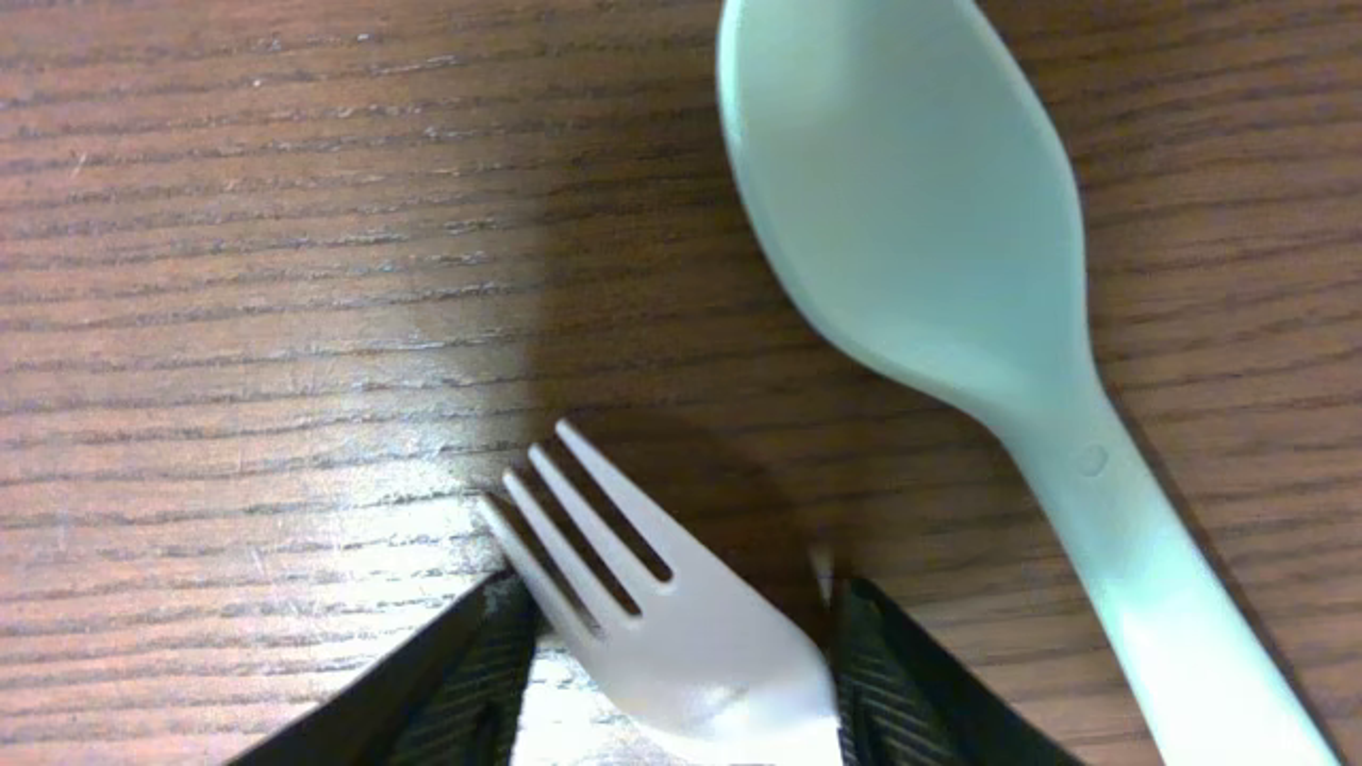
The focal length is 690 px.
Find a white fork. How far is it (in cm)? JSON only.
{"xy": [707, 667], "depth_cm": 8.5}
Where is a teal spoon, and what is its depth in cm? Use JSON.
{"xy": [897, 152], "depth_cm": 7.4}
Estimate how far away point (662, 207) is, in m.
0.083
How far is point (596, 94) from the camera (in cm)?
8.0
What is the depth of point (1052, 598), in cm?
9.5
